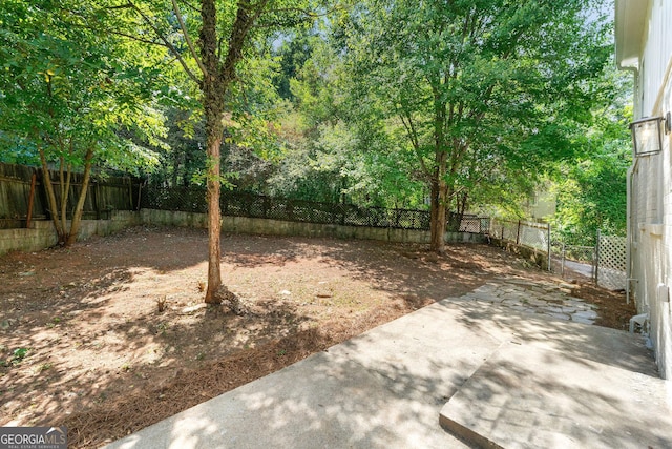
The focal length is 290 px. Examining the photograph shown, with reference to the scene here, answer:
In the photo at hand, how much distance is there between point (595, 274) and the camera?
6742 millimetres

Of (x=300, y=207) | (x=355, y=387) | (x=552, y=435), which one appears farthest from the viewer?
(x=300, y=207)

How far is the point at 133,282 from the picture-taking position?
15.5 ft

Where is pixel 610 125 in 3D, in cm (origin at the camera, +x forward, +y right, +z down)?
(948, 903, -325)

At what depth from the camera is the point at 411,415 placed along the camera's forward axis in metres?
2.05

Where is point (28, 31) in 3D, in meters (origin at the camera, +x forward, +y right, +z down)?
(3.03, -3.23, -2.03)

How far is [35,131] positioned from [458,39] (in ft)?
28.3

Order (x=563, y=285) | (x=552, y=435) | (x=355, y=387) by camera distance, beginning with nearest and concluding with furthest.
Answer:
(x=552, y=435) → (x=355, y=387) → (x=563, y=285)

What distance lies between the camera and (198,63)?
339 centimetres

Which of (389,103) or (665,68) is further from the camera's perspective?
(389,103)

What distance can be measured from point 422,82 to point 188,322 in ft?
23.0

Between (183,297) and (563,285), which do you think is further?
(563,285)

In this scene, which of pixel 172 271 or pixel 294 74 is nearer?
pixel 172 271

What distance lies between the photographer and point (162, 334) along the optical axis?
10.1 feet

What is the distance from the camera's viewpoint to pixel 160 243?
7.85 m

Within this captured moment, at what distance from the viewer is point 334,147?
29.2ft

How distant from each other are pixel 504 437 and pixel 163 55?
726 cm

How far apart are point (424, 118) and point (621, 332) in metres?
6.70

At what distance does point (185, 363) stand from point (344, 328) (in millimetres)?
1724

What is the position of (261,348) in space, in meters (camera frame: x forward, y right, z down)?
(2.94, -0.75, 1.26)

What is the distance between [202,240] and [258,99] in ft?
16.9

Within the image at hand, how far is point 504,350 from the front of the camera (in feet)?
9.32

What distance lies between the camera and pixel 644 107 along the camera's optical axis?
4.66 metres
